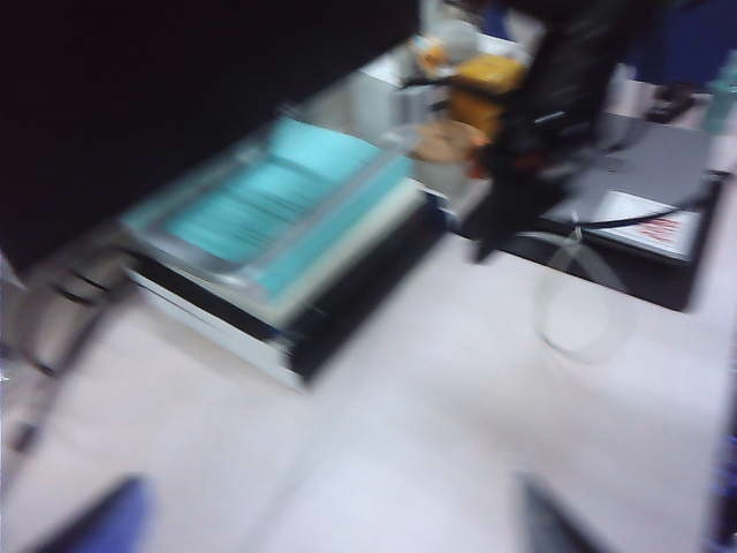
Looking through the camera, the spot at <270, 429> is about 44.7 centimeters away.
Straight-line distance, the spot at <351, 529> to the spot at <270, 429>: 11.1 centimeters.
The distance from the spot at <304, 360> to the spot at <662, 302> is 37.1 centimeters.
The spot at <304, 360> has a depth from the camera of 46.7 centimeters.
The range from the camera to the spot at <351, 529> is 38.2 centimeters.
The estimated depth of the spot at <164, 66> from the camera is 35.7 centimeters.
The depth of the spot at <662, 302> is 54.4 centimeters.
As far as I can tell, the spot at <305, 257> is 47.9 centimeters from the camera.
